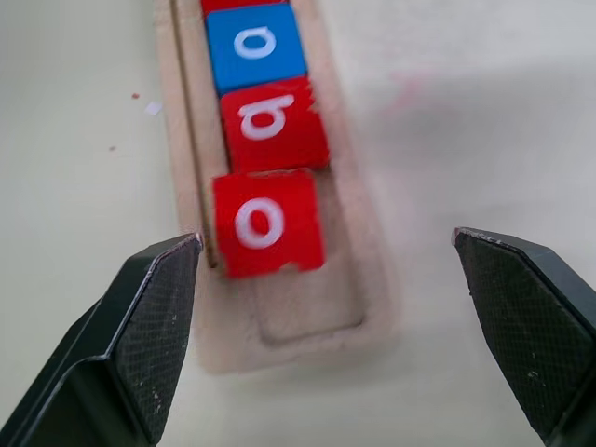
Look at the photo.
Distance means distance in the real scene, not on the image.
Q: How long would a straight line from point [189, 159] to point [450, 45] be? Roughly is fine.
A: ~104 mm
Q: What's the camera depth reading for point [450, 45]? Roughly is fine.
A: ~135 mm
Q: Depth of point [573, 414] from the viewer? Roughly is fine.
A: ~61 mm
